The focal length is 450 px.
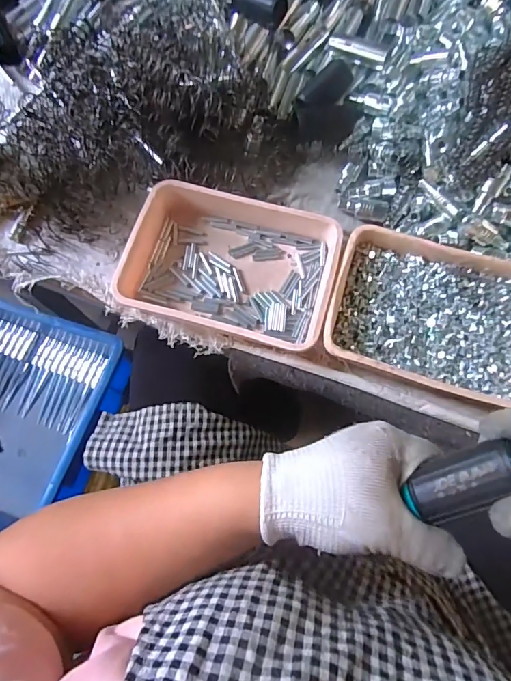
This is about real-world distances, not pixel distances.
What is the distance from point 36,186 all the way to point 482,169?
46.0 cm

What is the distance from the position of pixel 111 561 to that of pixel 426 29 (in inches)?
22.88

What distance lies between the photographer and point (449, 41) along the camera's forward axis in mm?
460

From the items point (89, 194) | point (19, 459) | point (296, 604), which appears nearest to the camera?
point (296, 604)

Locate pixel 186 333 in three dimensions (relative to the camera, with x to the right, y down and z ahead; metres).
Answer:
(-0.069, -0.009, 0.451)

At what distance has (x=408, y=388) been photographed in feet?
1.41

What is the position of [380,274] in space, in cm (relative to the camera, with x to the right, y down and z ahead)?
(12.6, -6.8, 44.6)

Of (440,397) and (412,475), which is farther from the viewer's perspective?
(440,397)

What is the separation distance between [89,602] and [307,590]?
0.432ft

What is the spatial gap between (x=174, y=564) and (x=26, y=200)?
1.302 feet

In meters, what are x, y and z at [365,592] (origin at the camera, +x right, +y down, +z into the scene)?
(0.081, 0.182, 0.348)

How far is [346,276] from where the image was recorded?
0.43m

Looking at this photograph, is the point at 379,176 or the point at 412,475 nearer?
the point at 412,475

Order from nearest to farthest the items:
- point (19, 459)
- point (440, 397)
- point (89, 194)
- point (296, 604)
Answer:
point (296, 604), point (440, 397), point (89, 194), point (19, 459)

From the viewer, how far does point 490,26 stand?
0.45 m

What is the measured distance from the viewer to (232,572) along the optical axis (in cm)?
29.8

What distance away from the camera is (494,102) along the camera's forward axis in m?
0.40

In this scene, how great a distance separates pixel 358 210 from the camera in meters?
0.47

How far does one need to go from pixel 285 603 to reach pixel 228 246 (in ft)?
1.05

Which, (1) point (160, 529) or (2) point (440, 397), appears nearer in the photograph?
(1) point (160, 529)

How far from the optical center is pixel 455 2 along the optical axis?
1.591 feet

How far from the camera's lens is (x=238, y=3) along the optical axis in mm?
497

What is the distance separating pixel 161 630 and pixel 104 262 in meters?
0.34
